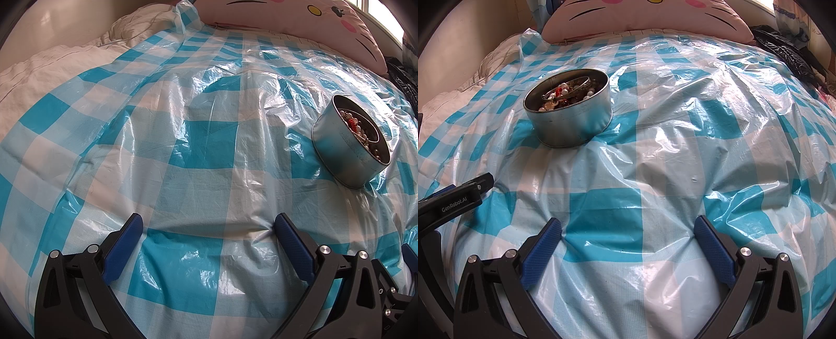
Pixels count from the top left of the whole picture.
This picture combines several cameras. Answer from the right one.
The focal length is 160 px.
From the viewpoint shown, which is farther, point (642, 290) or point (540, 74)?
point (540, 74)

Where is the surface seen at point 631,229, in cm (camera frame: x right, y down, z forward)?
(0.3, 3.4, 9.6)

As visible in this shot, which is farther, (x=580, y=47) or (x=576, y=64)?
(x=580, y=47)

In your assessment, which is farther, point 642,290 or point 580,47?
point 580,47

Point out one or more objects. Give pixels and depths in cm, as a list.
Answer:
- jewelry (566, 94): 14.2 cm
- blue-checked plastic sheet (679, 156): 12.9 cm

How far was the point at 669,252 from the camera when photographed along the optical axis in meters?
0.086

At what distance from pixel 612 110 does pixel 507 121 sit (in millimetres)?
159

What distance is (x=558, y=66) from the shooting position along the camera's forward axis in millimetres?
367

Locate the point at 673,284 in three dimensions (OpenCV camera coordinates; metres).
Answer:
(0.025, 0.059, 0.069)

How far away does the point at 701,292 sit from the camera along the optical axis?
63mm

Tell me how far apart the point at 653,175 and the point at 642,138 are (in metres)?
0.042

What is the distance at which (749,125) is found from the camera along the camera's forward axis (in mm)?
125

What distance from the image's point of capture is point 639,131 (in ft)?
0.498

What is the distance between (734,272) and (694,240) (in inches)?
1.67

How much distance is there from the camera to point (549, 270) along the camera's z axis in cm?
7.7

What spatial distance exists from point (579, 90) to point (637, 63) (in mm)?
163

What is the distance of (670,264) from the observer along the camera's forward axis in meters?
0.079

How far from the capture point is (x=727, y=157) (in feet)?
0.407
